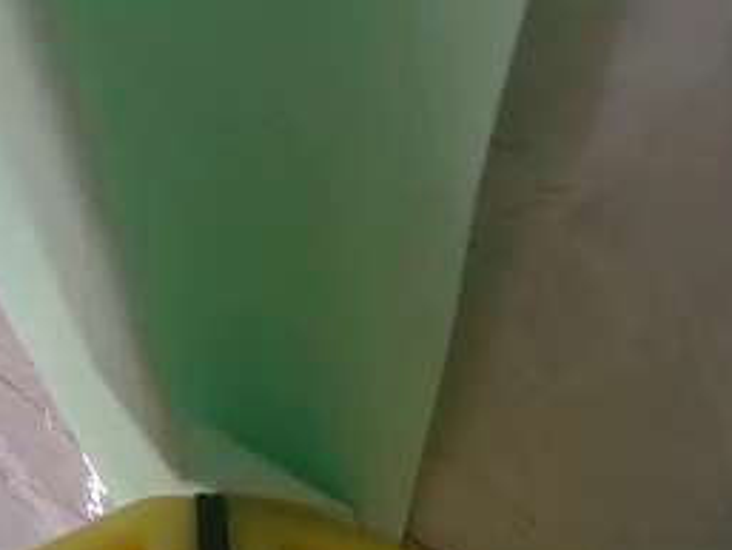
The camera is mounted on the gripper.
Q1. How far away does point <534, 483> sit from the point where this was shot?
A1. ~7.4 centimeters

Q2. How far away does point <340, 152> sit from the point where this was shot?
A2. ~7.1 centimeters

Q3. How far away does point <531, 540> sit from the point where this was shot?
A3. ~7.7 centimeters

